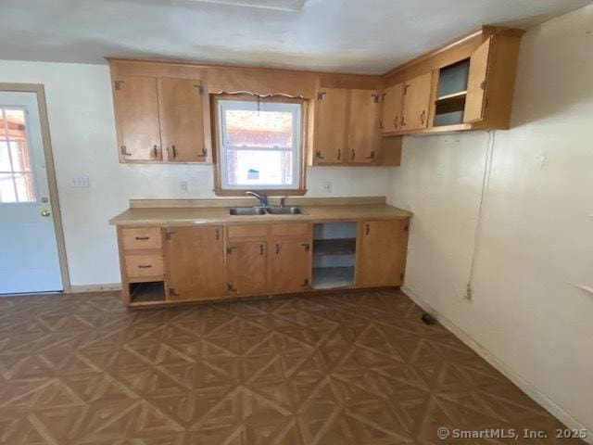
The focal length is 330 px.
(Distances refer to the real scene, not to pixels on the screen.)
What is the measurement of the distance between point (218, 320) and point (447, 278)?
205 centimetres

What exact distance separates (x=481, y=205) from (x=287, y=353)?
1.81 meters

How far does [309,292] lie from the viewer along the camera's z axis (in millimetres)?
3443

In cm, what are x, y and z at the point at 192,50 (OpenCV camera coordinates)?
(-82, -134, 259)

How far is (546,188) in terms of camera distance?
1961 millimetres

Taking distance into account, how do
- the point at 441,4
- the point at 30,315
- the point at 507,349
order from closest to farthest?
the point at 441,4
the point at 507,349
the point at 30,315

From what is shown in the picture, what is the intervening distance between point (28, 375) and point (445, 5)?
3381 millimetres

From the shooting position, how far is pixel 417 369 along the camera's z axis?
232 centimetres

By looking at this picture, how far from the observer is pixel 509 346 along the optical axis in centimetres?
226

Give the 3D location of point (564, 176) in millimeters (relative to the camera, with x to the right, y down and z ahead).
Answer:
(1499, -256, 1853)

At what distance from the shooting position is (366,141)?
136 inches

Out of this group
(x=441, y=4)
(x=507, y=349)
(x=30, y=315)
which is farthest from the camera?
(x=30, y=315)

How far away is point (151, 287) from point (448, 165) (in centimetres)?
303

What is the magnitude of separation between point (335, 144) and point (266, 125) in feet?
2.49

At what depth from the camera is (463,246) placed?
2660mm

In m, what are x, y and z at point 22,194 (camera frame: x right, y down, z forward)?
(-2.60, -0.27, 3.15)

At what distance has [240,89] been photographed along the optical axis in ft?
10.1

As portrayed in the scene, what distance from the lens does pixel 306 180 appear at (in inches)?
145

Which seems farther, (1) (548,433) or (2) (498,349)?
(2) (498,349)

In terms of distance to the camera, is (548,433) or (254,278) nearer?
(548,433)

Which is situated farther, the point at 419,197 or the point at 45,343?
the point at 419,197

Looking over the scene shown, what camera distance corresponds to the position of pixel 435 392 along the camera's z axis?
2100 millimetres

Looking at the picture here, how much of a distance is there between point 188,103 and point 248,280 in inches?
68.1
